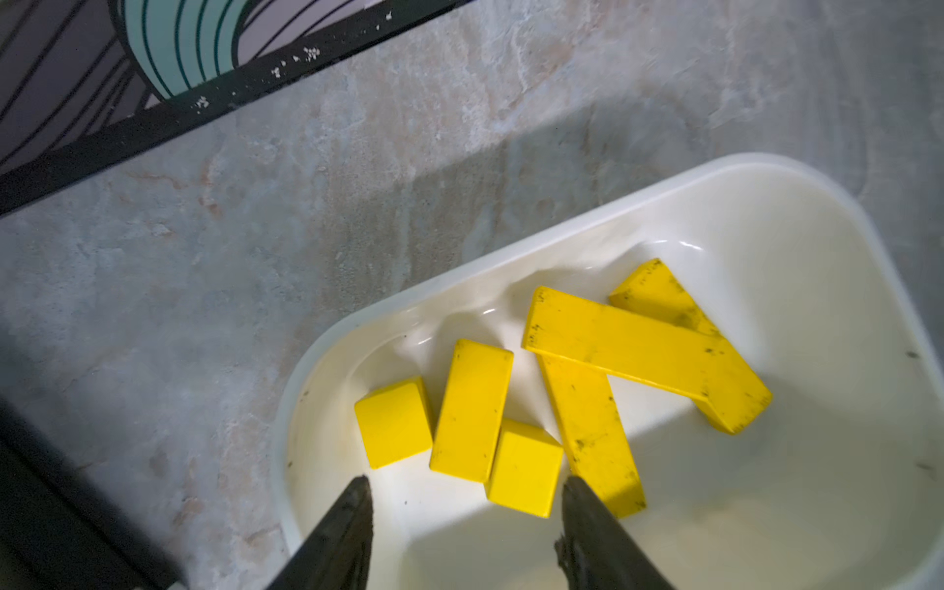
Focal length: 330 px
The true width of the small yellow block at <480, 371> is 2.8 centimetres.
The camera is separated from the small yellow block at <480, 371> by 15.6 centimetres.
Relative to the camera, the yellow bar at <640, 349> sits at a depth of 15.8 centimetres.
